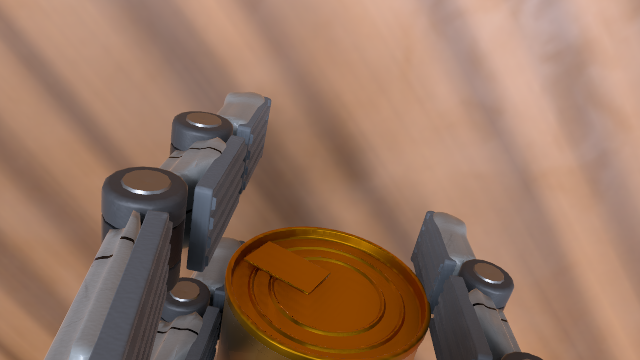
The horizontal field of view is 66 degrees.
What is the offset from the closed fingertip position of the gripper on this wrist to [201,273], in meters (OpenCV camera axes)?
(-0.042, 0.008, 0.003)

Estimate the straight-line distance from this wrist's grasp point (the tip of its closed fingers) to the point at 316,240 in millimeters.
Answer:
21

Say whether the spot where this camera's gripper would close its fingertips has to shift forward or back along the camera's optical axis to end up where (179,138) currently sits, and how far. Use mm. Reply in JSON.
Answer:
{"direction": "back", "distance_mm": 35}

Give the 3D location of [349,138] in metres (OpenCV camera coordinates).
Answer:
(0.013, -0.019, 0.225)

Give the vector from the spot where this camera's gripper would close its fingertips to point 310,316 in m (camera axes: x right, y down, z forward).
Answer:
(-0.007, 0.017, -0.015)

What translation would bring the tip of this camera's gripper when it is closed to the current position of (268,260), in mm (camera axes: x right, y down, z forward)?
(-21, 4, 1)

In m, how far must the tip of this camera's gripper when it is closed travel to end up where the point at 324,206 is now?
0.09

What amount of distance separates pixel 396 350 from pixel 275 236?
5.8 centimetres

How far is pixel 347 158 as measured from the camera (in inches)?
9.03

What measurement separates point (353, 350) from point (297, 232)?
2.06 inches

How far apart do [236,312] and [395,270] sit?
0.195 ft

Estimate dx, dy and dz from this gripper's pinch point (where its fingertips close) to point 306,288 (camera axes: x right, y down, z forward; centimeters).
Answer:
(-0.9, 1.1, -0.8)

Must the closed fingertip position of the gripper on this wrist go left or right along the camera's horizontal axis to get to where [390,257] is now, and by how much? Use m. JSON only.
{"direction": "right", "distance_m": 0.019}

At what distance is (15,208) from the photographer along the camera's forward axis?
9.89 inches

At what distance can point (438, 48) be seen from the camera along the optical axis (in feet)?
0.68

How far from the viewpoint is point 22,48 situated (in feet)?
0.71

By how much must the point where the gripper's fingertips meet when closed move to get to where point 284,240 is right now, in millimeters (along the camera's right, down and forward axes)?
(-17, -1, 16)

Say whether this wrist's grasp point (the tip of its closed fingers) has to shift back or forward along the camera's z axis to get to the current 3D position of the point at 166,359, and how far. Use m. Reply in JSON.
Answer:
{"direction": "back", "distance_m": 0.028}

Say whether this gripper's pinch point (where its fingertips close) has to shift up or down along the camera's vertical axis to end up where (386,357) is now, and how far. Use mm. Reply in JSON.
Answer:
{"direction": "down", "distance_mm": 23}

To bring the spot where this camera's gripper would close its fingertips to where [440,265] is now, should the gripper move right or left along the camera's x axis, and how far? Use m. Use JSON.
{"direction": "right", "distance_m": 0.030}
